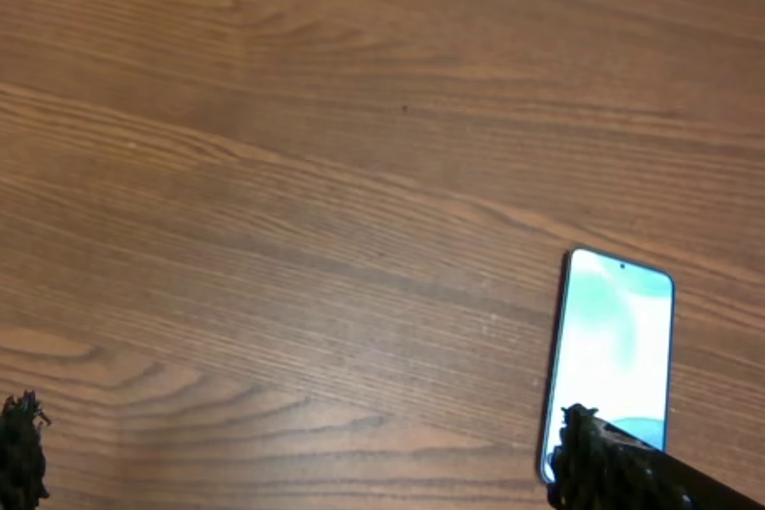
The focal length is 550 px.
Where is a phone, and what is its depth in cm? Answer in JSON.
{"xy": [617, 303], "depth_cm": 36.7}
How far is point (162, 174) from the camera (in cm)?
37.7
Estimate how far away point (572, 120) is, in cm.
42.3
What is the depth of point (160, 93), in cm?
39.8
